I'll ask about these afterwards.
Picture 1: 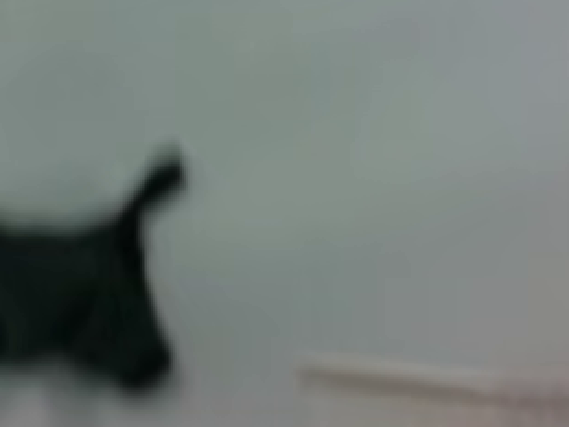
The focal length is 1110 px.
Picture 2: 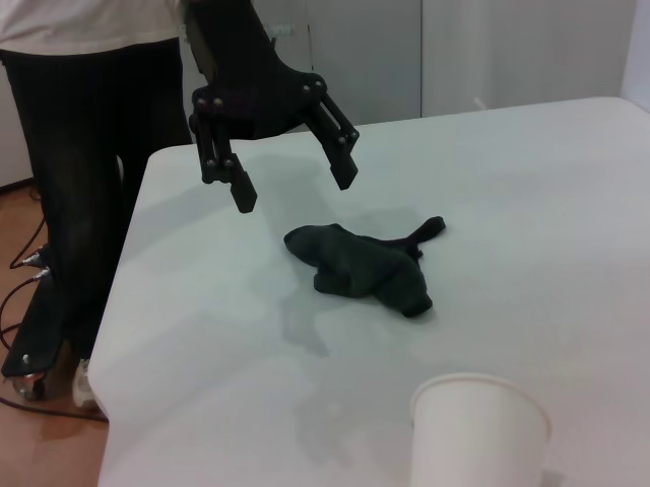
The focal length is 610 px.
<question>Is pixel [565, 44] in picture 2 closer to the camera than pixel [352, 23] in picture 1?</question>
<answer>No.</answer>
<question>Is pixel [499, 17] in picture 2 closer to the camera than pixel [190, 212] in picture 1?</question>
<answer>No.</answer>
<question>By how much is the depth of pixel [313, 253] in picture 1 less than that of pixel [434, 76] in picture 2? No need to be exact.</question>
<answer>1.10 meters.</answer>
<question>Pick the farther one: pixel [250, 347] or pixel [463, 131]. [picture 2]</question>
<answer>Pixel [463, 131].</answer>
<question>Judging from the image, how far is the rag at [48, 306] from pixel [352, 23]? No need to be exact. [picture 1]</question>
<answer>0.24 meters.</answer>
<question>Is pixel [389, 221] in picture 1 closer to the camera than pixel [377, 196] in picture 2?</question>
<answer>Yes.</answer>
